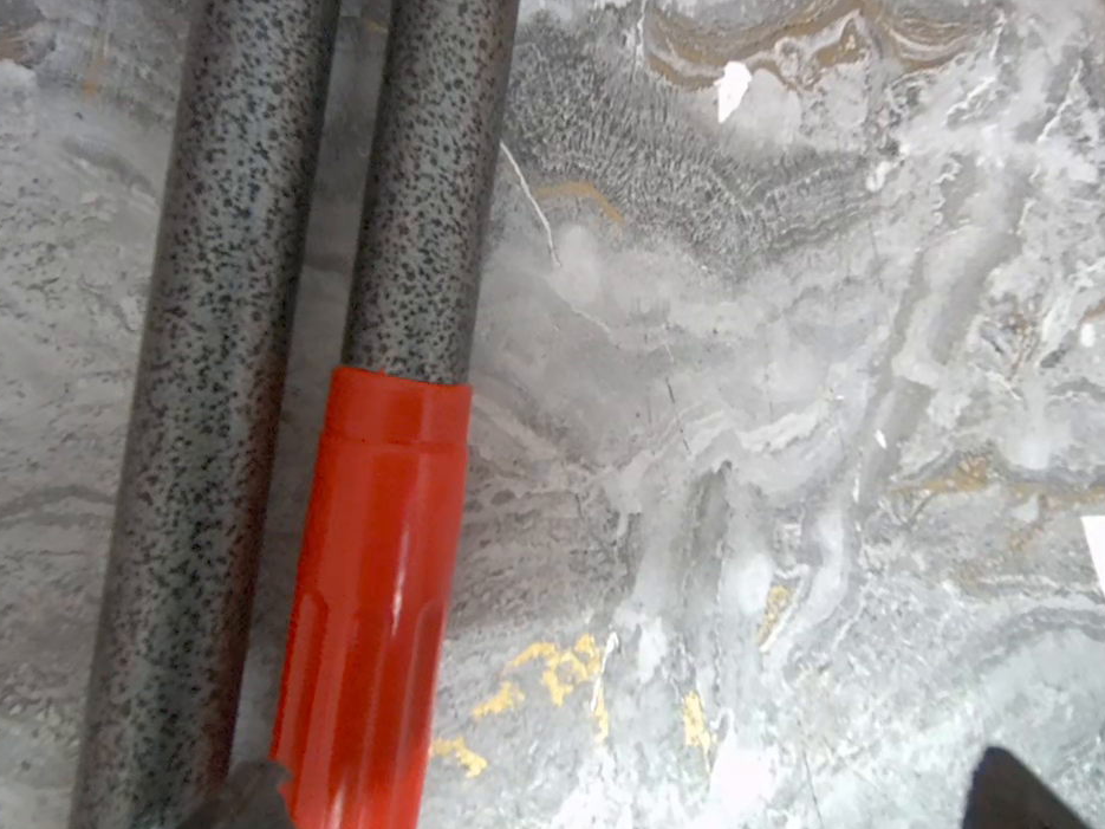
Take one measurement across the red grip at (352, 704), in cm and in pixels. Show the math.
True size ≈ 2.4 cm
Endpoints: (280, 694), (431, 716)
Apparent size = √((431 − 280)² + (716 − 694)²) = 153 px
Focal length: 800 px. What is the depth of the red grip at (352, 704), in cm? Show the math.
Distance = focal length × true size / apparent size = 800 × 2.4 / 153 = 12.5 cm
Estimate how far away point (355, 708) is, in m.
0.127
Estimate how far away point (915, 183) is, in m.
0.179
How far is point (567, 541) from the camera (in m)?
0.159
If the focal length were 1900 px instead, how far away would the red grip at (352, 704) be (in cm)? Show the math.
Distance = focal length × true size / apparent size = 1900 × 2.4 / 153 = 29.8 cm
